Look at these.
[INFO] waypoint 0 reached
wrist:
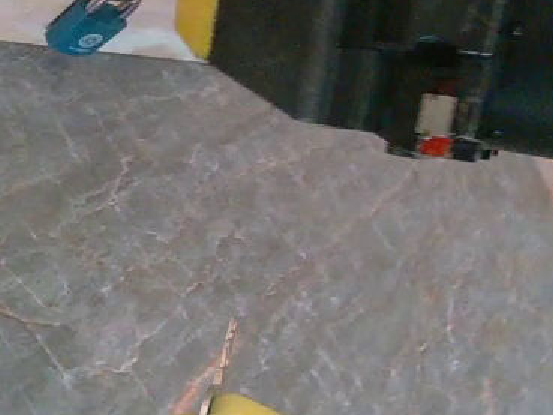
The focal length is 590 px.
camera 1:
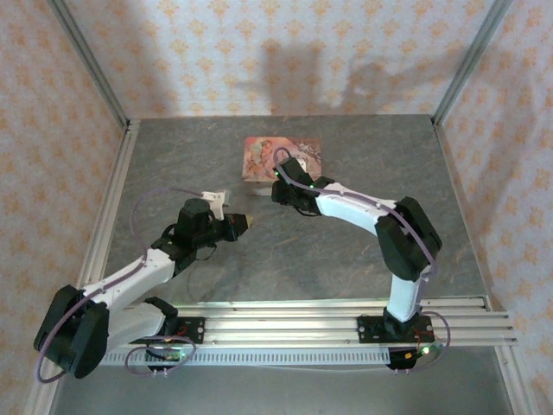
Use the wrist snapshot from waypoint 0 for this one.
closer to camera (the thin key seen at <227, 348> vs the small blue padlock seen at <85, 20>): The small blue padlock.
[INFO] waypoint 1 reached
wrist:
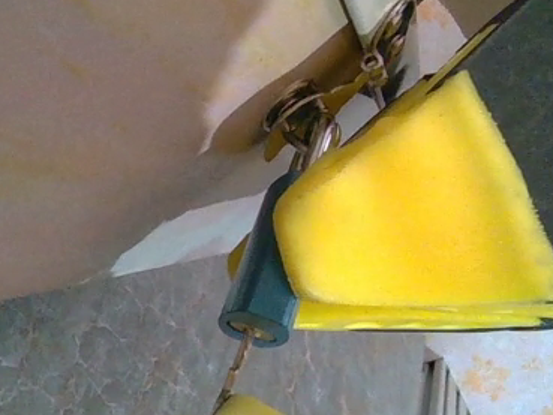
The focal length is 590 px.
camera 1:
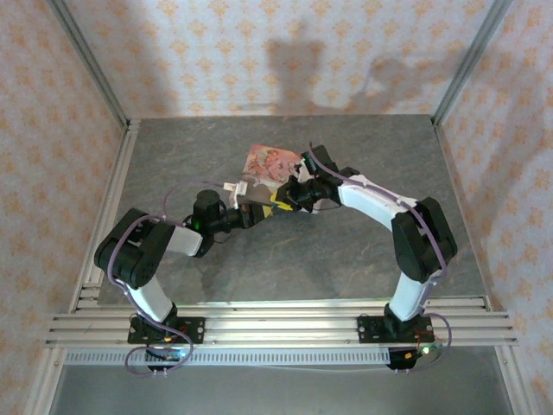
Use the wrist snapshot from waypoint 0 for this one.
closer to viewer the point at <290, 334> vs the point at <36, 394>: The point at <36, 394>.
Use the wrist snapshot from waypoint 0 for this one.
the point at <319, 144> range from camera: 385 mm.
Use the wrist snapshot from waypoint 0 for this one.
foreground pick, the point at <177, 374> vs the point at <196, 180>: The point at <177, 374>.
